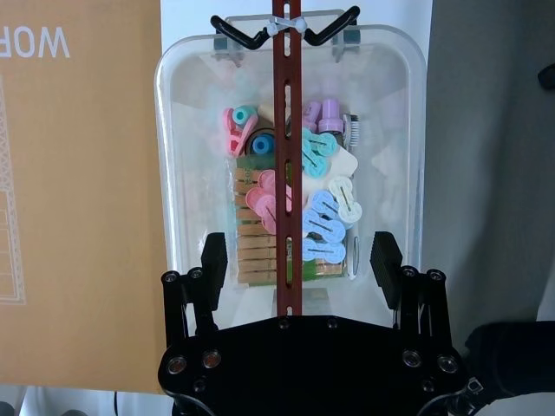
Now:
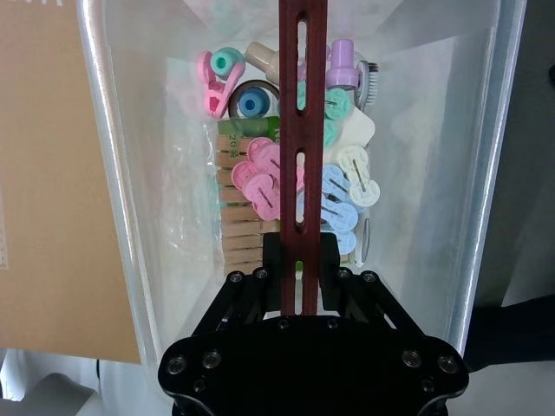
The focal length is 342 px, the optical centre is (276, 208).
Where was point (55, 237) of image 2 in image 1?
[67, 269]
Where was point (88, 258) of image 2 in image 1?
[99, 287]
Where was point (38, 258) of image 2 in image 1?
[51, 291]
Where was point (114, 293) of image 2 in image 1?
[125, 320]
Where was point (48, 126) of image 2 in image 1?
[56, 163]
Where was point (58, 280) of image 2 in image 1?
[71, 311]
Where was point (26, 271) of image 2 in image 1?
[40, 305]
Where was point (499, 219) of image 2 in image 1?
[510, 221]
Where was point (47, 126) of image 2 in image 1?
[55, 163]
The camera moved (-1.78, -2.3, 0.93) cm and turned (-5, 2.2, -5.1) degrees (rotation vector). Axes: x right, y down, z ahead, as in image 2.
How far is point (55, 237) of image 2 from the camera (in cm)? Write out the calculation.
Match in image 1: (67, 269)
Lens distortion: small
With the camera's turn undone = (67, 269) rotated by (5, -2.2, 5.1) degrees = (47, 220)
Shift in y = 220 - 237 = -17 px
Pixels from centre = 220 - 208 = 12 px
Depth = (focal length × move down - pixels from centre × move ahead) / shift = (342 × (-2.3) - 12 × 0.93) / (-17) = (-786.6 - 11.16) / (-17) = -797.76 / (-17) = 46.9 cm
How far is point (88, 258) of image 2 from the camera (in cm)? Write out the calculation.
Match in image 1: (99, 287)
Lens distortion: small
With the camera's turn undone = (99, 287) rotated by (5, -2.2, 5.1) degrees = (80, 241)
Shift in y = 241 - 258 = -17 px
Pixels from centre = 241 - 208 = 33 px
Depth = (focal length × move down - pixels from centre × move ahead) / shift = (342 × (-2.3) - 33 × 0.93) / (-17) = (-786.6 - 30.69) / (-17) = -817.29 / (-17) = 48.1 cm
